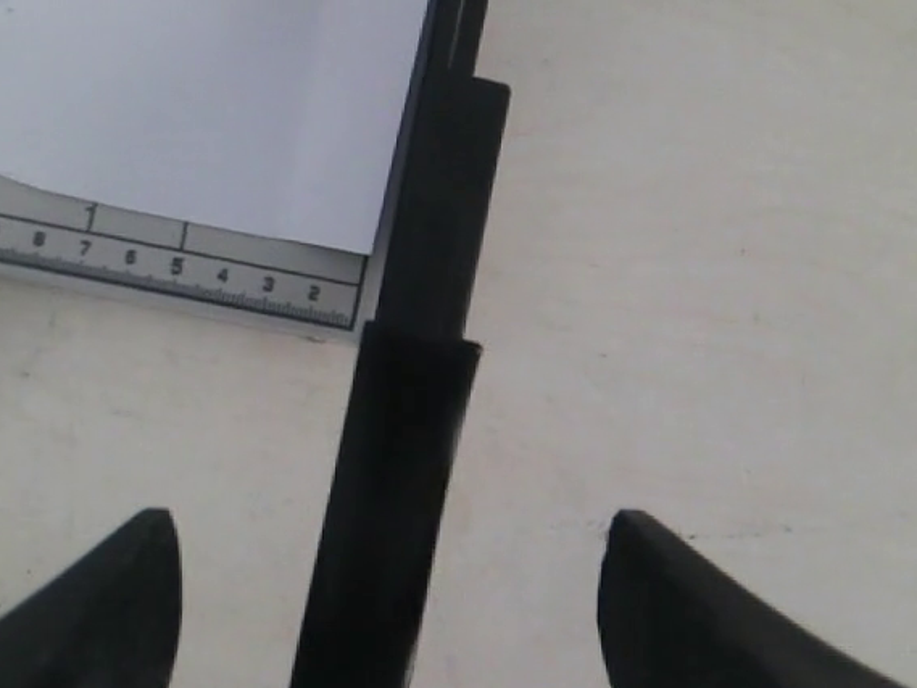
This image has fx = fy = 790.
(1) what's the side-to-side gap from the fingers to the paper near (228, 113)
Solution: 3.5 cm left
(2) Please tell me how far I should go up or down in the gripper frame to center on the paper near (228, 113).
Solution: 6.2 cm up
